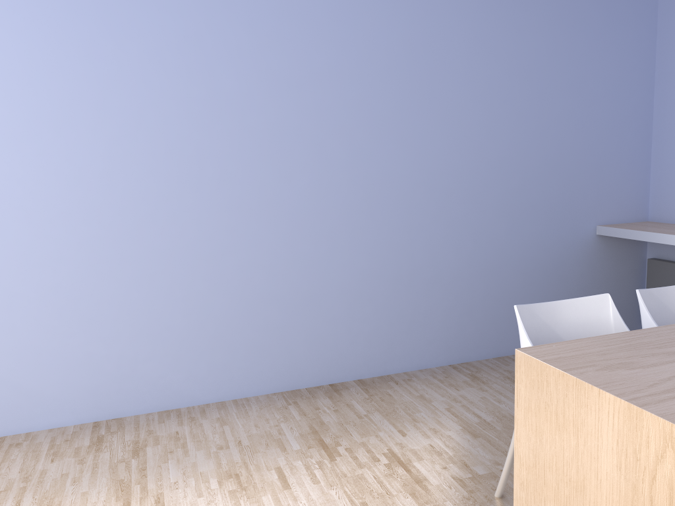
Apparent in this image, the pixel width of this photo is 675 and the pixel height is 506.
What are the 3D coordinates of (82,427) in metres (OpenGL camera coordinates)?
(-1.35, -0.92, -3.10)

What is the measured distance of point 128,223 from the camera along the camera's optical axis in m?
3.08

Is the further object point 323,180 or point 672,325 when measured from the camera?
point 323,180

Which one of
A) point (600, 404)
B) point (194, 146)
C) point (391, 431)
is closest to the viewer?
point (600, 404)

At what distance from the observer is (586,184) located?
3.99 meters

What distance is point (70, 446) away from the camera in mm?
2884

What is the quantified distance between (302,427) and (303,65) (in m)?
1.96

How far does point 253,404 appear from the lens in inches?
130

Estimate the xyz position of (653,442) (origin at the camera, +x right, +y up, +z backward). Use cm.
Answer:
(76, -45, -140)

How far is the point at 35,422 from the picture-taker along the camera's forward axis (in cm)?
306

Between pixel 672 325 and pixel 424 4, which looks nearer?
pixel 672 325

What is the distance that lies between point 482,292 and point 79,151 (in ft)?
8.36

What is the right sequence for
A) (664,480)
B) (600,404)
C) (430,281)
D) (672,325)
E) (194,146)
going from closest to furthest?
1. (664,480)
2. (600,404)
3. (672,325)
4. (194,146)
5. (430,281)

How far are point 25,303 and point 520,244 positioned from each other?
296 centimetres

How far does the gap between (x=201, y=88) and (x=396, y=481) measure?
2174mm

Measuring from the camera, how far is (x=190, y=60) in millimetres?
3069

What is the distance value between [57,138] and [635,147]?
3.68 meters

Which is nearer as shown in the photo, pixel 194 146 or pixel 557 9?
pixel 194 146

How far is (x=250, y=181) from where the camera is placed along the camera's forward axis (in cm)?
325

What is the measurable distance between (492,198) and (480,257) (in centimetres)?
39

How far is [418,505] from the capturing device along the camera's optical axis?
7.50ft

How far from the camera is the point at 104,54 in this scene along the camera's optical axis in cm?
293

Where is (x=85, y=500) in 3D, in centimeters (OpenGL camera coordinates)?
(-104, -102, -241)
